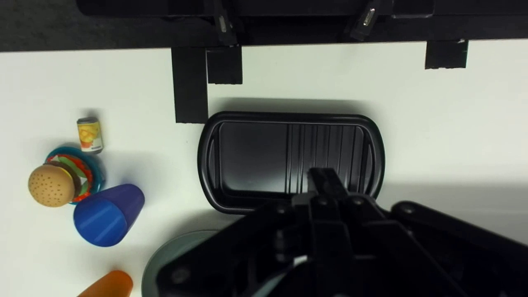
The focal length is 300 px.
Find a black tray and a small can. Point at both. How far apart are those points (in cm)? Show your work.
Black tray: at (261, 147), depth ~ 45.0 cm
Small can: at (88, 126), depth ~ 45.4 cm
Difference across the image ~ 26.0 cm
Depth difference = 45.4 - 45.0 = 0.4 cm
Distance = sqrt(difference across the image**2 + depth difference**2) = sqrt(26.0**2 + 0.4**2) = 26.0 cm
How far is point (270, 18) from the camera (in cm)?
39.4
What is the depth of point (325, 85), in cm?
41.9
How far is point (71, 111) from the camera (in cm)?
47.2
